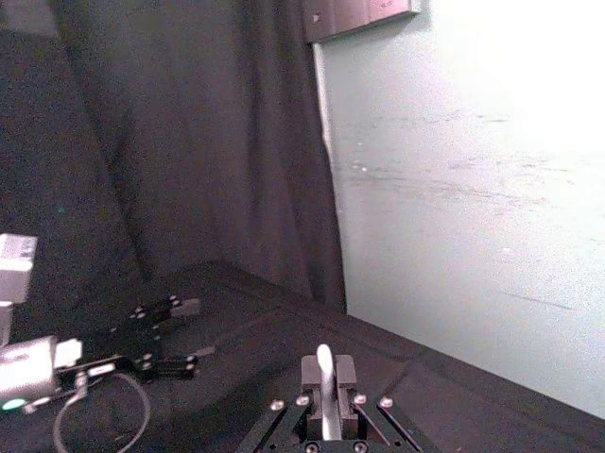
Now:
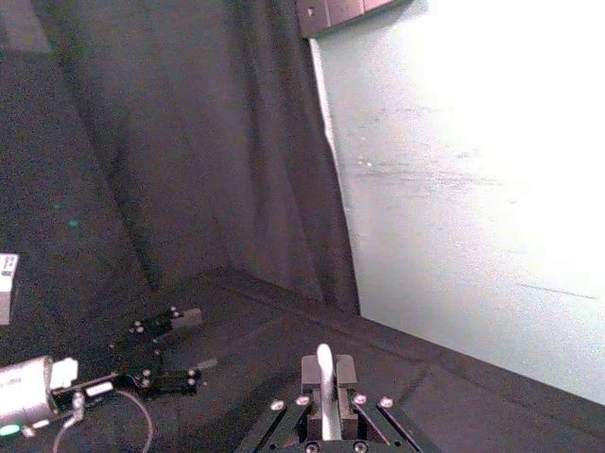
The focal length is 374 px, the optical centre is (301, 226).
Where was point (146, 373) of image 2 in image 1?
[147, 356]
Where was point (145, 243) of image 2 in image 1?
[141, 233]
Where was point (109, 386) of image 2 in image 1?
[110, 367]
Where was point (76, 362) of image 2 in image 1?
[80, 343]
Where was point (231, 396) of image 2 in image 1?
[224, 385]
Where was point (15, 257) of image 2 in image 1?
[32, 239]
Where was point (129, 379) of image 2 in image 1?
[129, 362]
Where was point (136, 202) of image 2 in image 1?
[135, 193]
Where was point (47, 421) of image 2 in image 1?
[48, 398]
